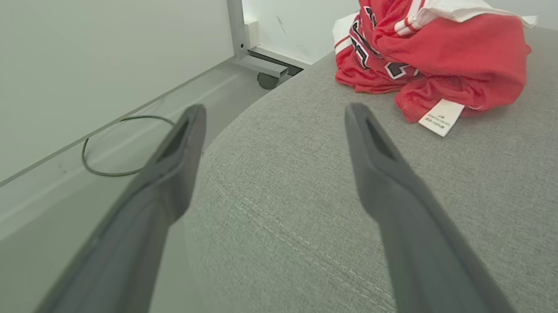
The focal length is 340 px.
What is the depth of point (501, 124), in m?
0.299
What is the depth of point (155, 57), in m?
0.852
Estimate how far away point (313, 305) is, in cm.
22.8
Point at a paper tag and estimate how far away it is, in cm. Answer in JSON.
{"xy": [440, 119], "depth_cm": 29.9}
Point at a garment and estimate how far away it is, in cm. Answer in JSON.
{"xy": [433, 48], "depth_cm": 29.9}
